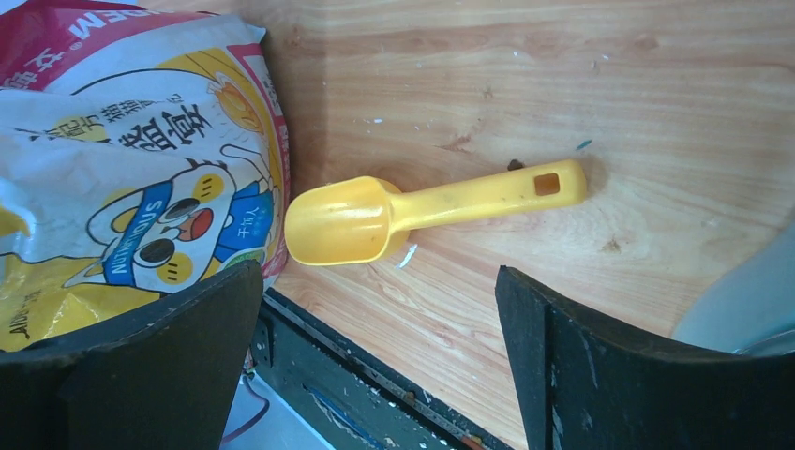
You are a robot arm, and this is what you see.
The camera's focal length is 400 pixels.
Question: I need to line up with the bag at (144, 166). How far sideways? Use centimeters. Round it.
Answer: left by 13 cm

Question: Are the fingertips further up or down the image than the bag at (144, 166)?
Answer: down

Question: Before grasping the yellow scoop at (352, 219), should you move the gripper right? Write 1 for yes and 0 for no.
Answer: 0

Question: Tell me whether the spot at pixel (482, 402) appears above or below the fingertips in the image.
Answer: below

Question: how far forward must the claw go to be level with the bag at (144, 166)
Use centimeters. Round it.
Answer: roughly 8 cm

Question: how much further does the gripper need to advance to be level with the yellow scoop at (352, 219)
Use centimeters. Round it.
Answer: roughly 11 cm

